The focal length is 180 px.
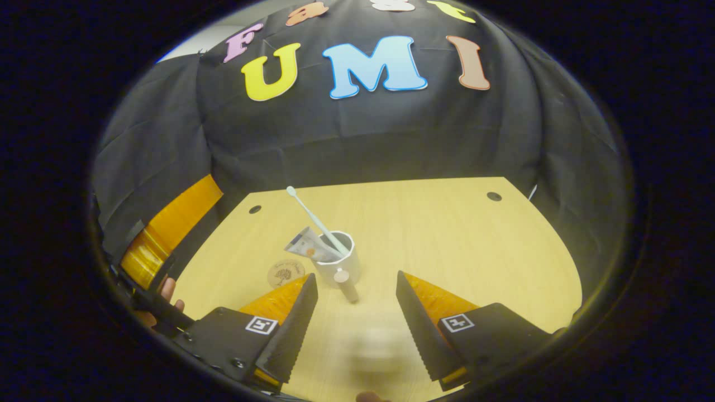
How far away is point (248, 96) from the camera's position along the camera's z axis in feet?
1.788

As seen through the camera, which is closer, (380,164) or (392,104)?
(392,104)

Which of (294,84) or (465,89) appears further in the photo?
(294,84)

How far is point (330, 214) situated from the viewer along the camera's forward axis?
50.8cm

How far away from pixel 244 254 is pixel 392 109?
0.684 m

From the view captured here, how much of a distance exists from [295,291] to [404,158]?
0.629 meters

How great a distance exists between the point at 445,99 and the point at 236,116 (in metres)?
0.907

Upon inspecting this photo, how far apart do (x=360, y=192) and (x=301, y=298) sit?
51.5 centimetres

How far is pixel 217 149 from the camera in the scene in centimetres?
69.4

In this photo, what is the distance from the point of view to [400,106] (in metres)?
0.517

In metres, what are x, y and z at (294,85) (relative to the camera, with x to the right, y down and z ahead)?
(-0.252, -0.534, 0.517)

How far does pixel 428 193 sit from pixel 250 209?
64.1cm

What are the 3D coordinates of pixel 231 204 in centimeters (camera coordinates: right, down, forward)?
(-71.4, -1.3, 82.3)

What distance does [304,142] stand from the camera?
664 millimetres

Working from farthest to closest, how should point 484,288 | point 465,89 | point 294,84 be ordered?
point 294,84
point 465,89
point 484,288

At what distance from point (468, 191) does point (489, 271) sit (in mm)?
338

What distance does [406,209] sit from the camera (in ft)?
1.568

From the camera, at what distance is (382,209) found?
0.492 m

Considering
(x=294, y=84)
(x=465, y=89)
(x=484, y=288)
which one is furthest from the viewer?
(x=294, y=84)

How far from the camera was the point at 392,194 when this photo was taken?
1.831 ft

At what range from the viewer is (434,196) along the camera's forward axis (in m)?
0.514

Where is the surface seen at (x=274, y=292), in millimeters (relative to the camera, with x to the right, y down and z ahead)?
(-60, 70, 104)

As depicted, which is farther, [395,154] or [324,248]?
[395,154]
